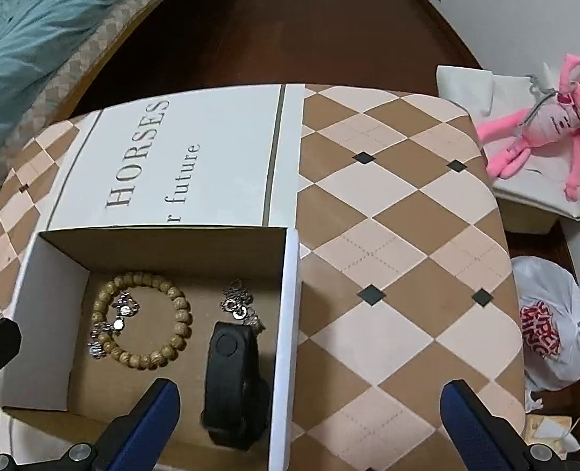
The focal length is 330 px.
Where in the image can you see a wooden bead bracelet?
(175, 301)

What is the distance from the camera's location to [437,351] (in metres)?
0.189

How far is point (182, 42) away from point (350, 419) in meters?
1.601

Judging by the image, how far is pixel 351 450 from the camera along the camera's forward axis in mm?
165

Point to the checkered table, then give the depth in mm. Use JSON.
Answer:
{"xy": [408, 269], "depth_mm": 219}

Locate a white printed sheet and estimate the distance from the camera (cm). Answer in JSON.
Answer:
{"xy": [184, 162], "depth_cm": 28.2}

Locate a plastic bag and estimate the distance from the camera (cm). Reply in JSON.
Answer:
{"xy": [551, 332], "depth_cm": 41.4}

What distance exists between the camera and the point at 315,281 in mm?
219

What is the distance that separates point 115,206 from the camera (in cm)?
26.6

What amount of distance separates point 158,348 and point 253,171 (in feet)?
0.510

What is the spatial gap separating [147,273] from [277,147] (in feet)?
0.489

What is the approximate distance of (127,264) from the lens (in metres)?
0.213

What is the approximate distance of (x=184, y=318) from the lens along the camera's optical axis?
0.677 ft

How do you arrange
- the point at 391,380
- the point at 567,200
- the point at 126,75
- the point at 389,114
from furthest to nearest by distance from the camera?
the point at 126,75, the point at 567,200, the point at 389,114, the point at 391,380

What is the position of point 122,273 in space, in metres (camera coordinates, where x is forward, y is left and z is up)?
(0.229, 0.129, -0.025)

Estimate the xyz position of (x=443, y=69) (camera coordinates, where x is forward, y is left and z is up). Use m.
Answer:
(0.735, -0.395, 0.466)

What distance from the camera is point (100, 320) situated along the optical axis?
0.684 feet

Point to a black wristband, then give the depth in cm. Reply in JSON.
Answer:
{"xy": [229, 381], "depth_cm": 14.2}

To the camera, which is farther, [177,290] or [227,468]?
[177,290]

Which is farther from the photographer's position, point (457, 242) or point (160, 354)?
point (457, 242)

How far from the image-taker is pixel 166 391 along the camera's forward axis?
3.68 inches

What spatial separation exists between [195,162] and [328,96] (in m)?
0.146

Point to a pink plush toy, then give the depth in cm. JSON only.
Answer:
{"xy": [551, 124], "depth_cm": 51.5}
